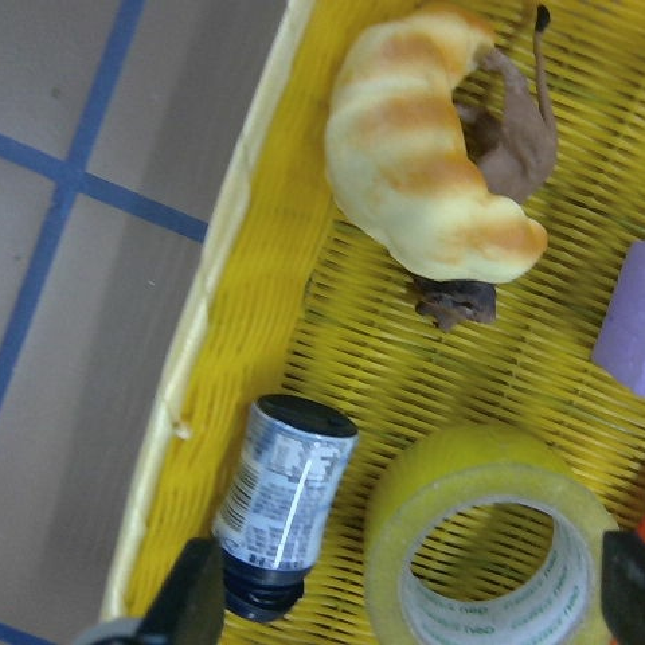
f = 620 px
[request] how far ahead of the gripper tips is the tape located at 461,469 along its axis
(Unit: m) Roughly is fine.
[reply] 0.09 meters
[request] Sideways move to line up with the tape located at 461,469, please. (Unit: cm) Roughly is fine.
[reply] right by 3 centimeters
